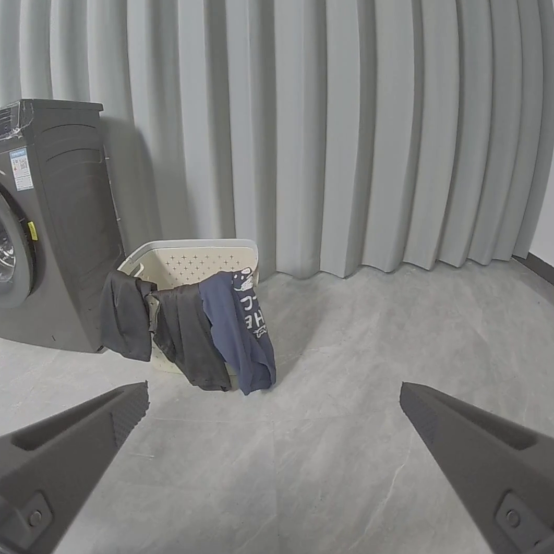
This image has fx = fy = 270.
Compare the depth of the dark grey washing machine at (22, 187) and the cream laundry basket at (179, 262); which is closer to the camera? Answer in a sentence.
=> Weighing the dark grey washing machine at (22, 187) against the cream laundry basket at (179, 262) for camera distance, the nearer is the dark grey washing machine.
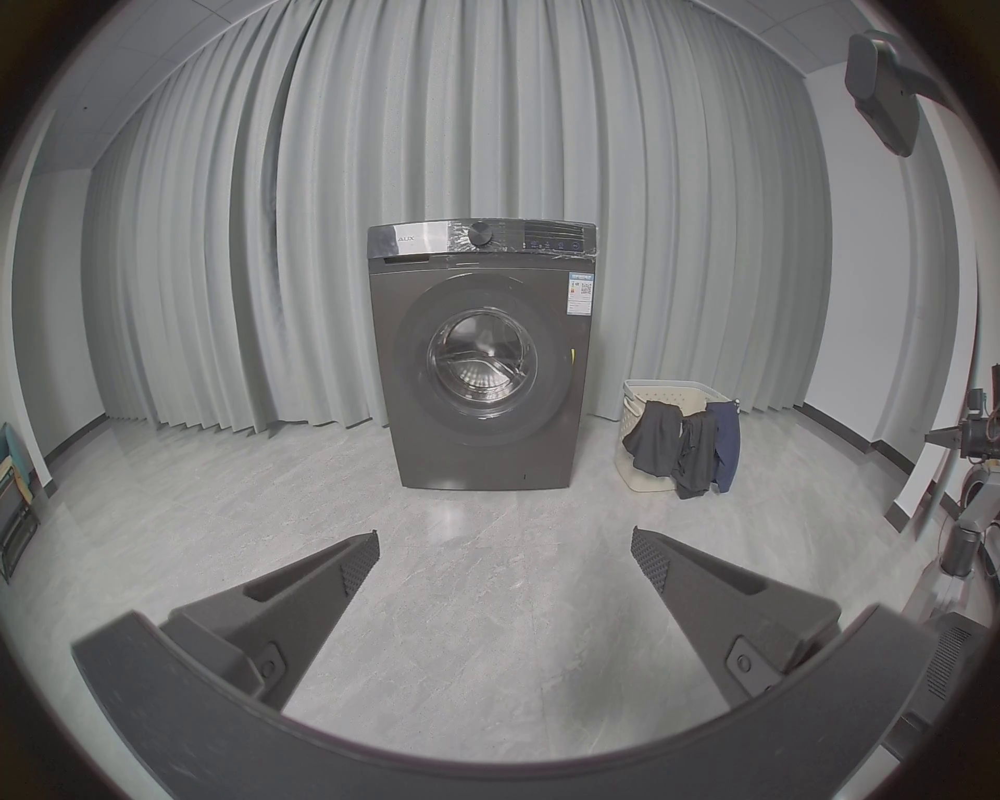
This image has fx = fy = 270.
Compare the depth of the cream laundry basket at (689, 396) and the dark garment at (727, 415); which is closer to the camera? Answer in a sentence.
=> Weighing the cream laundry basket at (689, 396) against the dark garment at (727, 415) for camera distance, the nearer is the dark garment.
